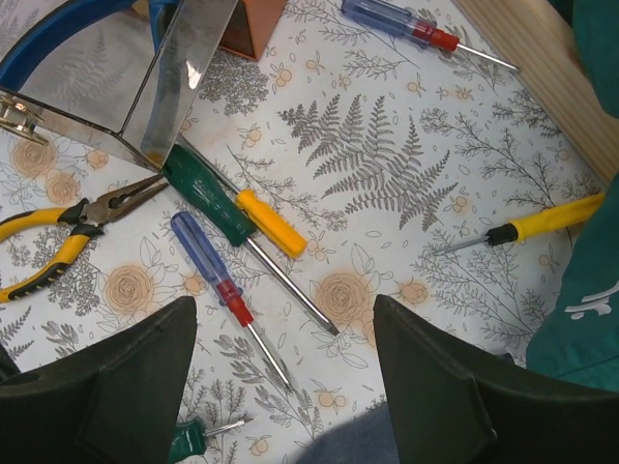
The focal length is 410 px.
If this image were projected onto a thin screen and watched from behind the screen, would the gold knob appear to the left or right of the blue screwdriver at (185, 227)? Answer: right
If a cursor moved straight across the picture from right to left, would it pass the green screwdriver at (189, 435) before the gold knob? Answer: yes
